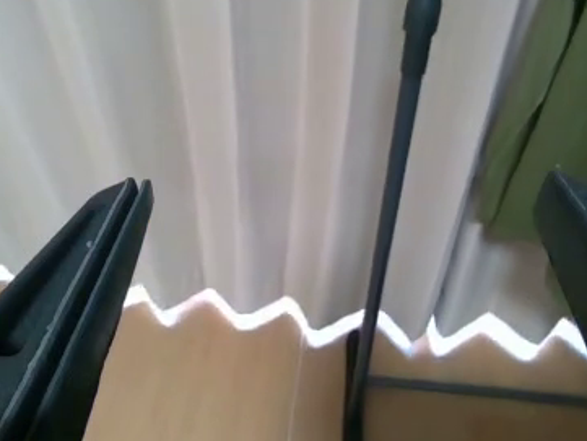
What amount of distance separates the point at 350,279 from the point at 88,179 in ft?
1.783

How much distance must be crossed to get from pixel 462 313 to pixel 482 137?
18.50 inches

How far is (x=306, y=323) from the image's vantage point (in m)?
1.198

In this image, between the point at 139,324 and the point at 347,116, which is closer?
the point at 347,116

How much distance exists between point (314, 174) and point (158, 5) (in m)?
0.365

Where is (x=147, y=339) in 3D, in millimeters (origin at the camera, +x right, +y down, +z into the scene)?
(-326, 263, 1180)

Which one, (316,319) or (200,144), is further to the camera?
(316,319)

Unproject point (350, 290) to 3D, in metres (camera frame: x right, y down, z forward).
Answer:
(0.117, 0.146, 1.112)

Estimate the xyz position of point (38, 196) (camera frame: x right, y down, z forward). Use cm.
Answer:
(-50.6, -4.8, 105.0)

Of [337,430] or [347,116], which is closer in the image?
[347,116]

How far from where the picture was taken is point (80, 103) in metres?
0.868

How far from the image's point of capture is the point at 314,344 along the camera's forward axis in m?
1.165

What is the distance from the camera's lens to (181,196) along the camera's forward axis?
1.006 metres

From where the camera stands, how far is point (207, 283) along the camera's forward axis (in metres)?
1.213

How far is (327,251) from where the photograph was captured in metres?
1.021

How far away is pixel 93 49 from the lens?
0.786 m

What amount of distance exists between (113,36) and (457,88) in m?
0.500

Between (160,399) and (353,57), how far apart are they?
2.534 ft

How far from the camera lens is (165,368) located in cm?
113.2

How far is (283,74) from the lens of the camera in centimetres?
78.8

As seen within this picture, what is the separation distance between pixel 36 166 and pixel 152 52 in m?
0.366
